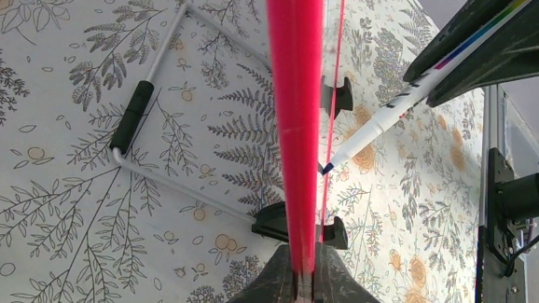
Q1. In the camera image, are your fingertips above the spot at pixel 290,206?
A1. no

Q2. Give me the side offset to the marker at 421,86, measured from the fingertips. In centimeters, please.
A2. right: 5.1cm

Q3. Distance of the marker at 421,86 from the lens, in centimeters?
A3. 18.5cm

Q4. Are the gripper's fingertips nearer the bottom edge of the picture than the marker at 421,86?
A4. yes

